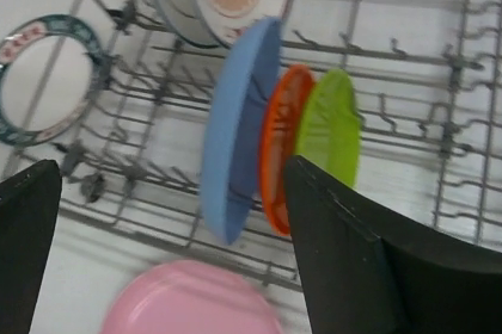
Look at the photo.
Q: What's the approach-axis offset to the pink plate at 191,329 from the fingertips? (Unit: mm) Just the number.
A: 50
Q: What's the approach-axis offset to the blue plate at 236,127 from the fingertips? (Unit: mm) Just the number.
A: 108
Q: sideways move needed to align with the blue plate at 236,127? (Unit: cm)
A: 3.7 to the right
